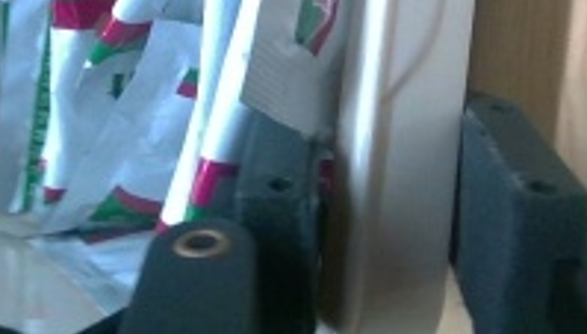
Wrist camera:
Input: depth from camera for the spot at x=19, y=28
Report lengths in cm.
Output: 18.5 centimeters
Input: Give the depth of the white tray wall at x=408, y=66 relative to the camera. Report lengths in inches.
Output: 3.5 inches
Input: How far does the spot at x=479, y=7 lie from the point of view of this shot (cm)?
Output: 14.5 centimeters
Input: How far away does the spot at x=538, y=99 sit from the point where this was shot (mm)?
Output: 128 millimeters
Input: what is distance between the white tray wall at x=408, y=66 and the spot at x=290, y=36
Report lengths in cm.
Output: 1.7 centimeters
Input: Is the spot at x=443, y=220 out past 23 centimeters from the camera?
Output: no
